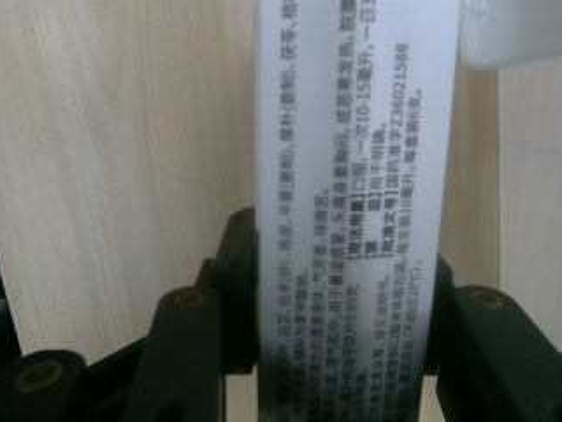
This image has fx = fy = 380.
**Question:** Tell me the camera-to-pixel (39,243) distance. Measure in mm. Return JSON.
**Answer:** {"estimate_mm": 165}

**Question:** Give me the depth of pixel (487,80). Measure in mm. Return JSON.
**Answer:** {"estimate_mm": 157}

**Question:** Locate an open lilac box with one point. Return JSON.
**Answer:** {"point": null}

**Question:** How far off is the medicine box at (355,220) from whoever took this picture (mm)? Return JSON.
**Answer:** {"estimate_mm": 61}

